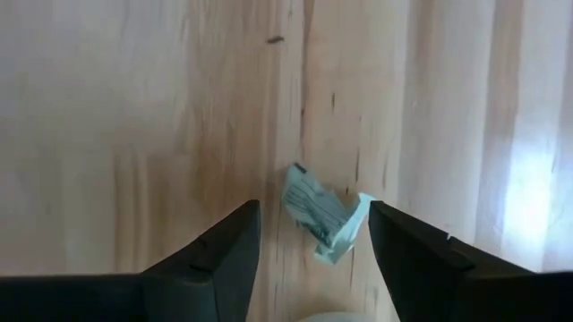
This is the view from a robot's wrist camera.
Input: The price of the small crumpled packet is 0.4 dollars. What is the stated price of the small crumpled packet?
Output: 0.4 dollars
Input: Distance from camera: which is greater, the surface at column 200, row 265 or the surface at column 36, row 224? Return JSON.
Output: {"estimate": "surface at column 36, row 224"}
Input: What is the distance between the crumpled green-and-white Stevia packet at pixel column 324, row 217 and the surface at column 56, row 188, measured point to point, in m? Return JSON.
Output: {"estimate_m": 0.099}
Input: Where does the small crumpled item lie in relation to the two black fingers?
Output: Between their tips
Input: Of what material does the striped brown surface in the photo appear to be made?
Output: The surface appears to be made of wood.
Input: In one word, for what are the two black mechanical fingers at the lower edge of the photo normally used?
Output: Grasping
